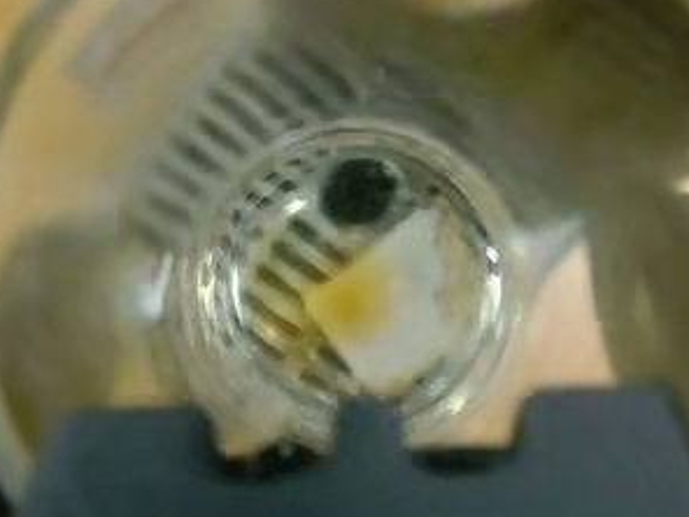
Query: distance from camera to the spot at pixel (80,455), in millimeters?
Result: 54 mm
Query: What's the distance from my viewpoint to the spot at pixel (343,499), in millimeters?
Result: 50 mm
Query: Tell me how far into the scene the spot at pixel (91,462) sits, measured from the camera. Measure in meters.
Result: 0.054 m
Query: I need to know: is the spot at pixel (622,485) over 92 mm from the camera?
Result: nope
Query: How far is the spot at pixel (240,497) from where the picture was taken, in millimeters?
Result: 51 mm
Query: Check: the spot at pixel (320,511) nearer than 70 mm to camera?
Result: yep
